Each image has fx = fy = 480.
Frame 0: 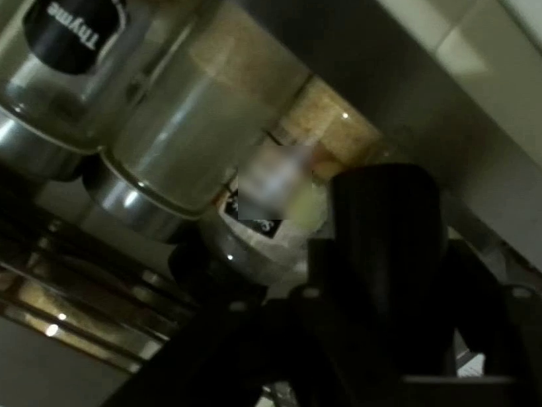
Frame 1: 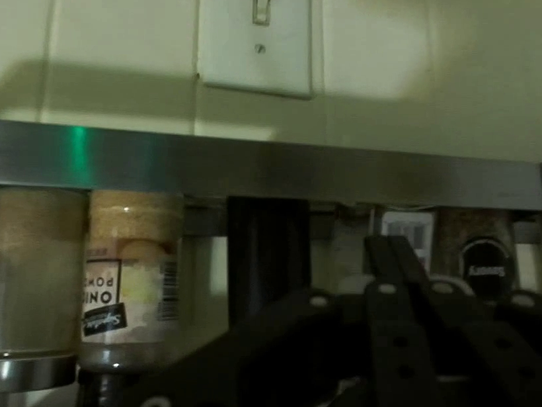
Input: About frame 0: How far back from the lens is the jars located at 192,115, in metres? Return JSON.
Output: {"result_m": 0.165}
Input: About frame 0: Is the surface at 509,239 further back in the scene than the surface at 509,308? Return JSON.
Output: {"result": true}
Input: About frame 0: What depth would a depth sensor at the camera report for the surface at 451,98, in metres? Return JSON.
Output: {"result_m": 0.136}
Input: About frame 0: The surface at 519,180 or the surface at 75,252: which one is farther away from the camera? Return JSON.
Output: {"result": "surface at 75,252"}
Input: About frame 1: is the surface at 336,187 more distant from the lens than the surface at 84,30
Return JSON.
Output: {"result": false}
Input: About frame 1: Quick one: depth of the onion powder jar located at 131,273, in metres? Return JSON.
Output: {"result_m": 0.215}
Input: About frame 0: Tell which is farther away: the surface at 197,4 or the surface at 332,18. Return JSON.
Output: {"result": "surface at 197,4"}
